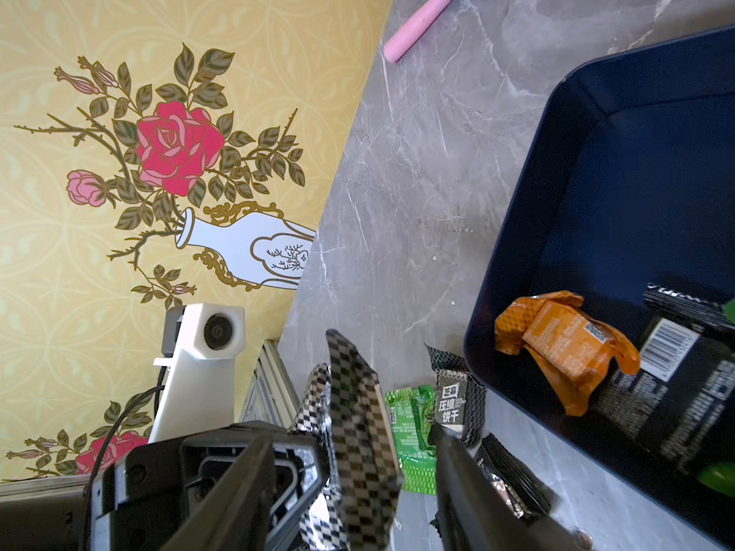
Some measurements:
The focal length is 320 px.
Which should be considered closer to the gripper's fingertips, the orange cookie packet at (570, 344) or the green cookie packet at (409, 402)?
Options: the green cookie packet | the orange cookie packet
the orange cookie packet
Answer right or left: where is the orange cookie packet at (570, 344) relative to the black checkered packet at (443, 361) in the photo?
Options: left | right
right
